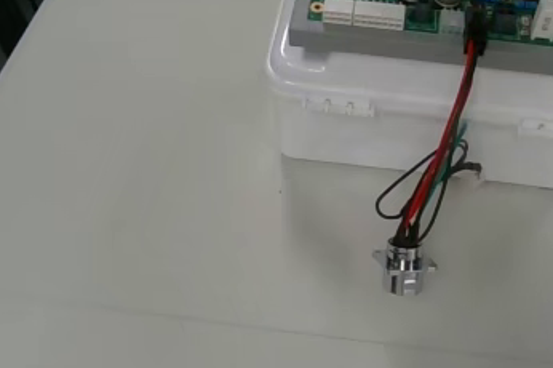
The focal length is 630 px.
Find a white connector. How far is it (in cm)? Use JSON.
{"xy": [365, 13], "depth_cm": 38.2}
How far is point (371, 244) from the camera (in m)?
0.453
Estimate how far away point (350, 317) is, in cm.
41.8
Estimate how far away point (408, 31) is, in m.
0.384
